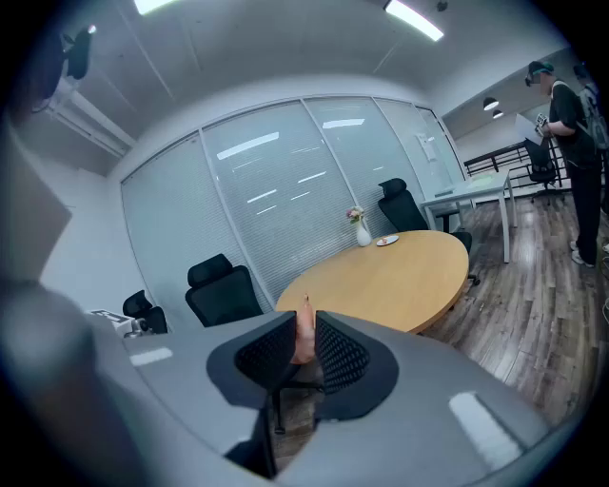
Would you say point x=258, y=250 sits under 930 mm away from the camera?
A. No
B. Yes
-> A
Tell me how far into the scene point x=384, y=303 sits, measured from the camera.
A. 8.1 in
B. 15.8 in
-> B
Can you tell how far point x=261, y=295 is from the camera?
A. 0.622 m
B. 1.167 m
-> B
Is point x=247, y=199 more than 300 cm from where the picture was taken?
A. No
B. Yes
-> A
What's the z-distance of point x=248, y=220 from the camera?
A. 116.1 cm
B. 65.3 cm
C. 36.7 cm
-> A
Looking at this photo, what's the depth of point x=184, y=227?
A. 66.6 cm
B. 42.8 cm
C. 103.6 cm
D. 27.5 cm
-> C
